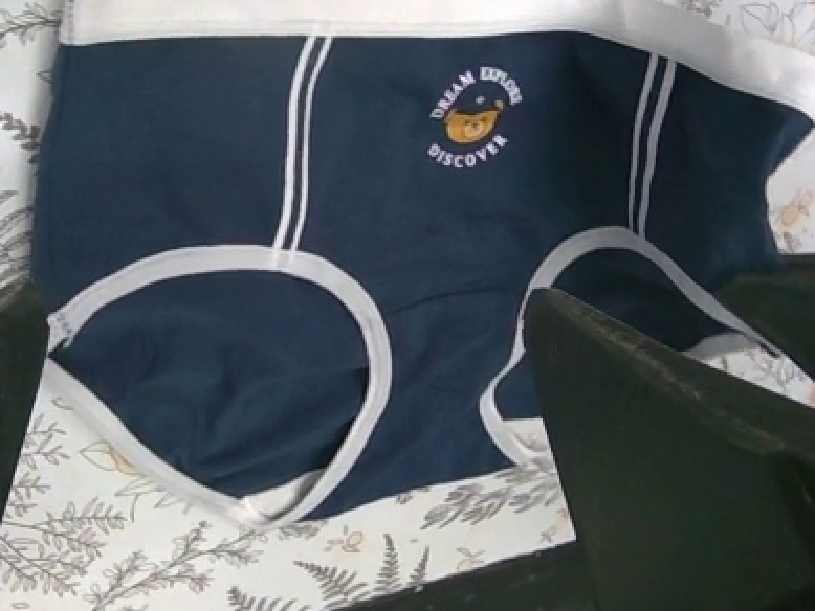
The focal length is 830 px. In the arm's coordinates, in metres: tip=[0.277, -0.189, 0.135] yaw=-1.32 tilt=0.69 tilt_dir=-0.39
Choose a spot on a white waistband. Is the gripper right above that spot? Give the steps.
White waistband: pixel (109, 11)
Going straight down, the gripper lands at: (126, 158)
Error right in the image ≈ -0.002 m
Error up in the image ≈ 0.043 m
Image right, in the arm's axes = (cos(yaw), sin(yaw)) = (cos(-1.32), sin(-1.32)) = (0.248, -0.969)
Image up, in the arm's axes = (-sin(yaw), cos(yaw)) = (0.969, 0.248)
Move = error right × image right + error up × image up = -0.002 × (0.248, -0.969) + 0.043 × (0.969, 0.248) = (0.041, 0.013) m
New position = tip + move = (0.277, -0.189) + (0.041, 0.013) = (0.318, -0.176) m
Distance to move = √(0.041² + 0.013²) = 0.043 m
Lined up (within 0.02 m)? 0.043 ≥ 0.02, so no
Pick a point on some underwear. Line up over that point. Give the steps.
Underwear: pixel (315, 191)
Going straight down, the gripper lands at: (126, 158)
Error right in the image ≈ 0.063 m
Error up in the image ≈ -0.019 m
Image right, in the arm's axes = (cos(yaw), sin(yaw)) = (cos(-1.32), sin(-1.32)) = (0.248, -0.969)
Image up, in the arm's axes = (-sin(yaw), cos(yaw)) = (0.969, 0.248)
Move = error right × image right + error up × image up = 0.063 × (0.248, -0.969) + (-0.019) × (0.969, 0.248) = (-0.003, -0.066) m
New position = tip + move = (0.277, -0.189) + (-0.003, -0.066) = (0.274, -0.255) m
Distance to move = √((-0.003)² + (-0.066)²) = 0.066 m
Lined up before the move (within 0.02 m)? 0.066 ≥ 0.02, so no
